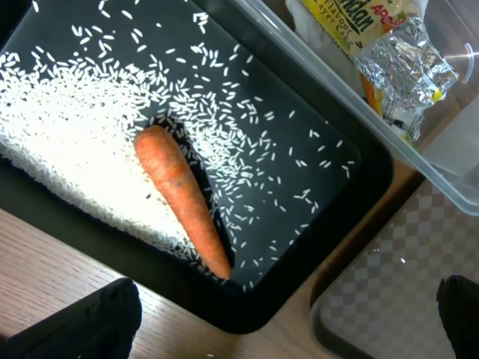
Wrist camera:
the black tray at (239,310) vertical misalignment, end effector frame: 15 centimeters down
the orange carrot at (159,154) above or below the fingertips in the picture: above
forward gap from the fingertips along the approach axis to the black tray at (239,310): 13 centimeters
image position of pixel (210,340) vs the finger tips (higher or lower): lower
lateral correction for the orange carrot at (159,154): left
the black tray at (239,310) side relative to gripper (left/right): left
